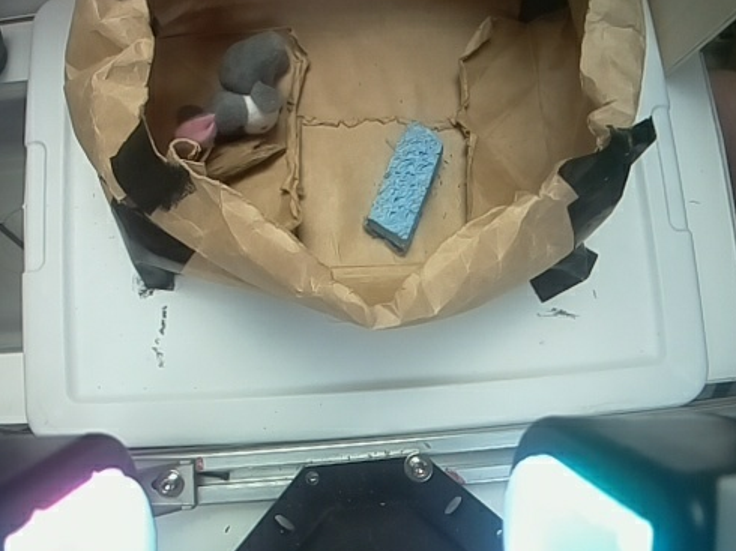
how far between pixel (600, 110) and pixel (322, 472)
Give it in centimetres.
It comes to 21.8 centimeters.
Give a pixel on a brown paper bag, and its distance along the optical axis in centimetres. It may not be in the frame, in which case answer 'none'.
(350, 293), 16.8 centimeters
